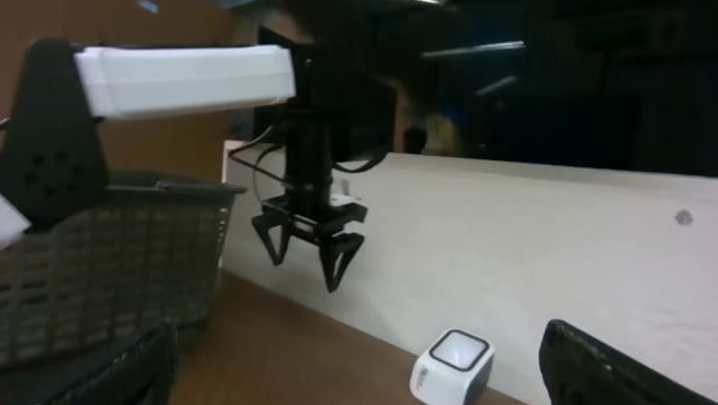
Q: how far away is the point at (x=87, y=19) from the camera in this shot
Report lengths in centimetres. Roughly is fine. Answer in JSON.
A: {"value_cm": 92}
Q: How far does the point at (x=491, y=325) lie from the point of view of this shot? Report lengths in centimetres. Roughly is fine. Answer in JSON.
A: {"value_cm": 65}
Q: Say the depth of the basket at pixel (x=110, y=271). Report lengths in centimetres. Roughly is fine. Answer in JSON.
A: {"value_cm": 53}
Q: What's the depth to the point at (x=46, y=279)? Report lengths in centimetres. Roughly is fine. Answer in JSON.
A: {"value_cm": 47}
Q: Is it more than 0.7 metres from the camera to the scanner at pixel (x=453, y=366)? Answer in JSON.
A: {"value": false}
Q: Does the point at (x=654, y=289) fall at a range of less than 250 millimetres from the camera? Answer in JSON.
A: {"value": false}
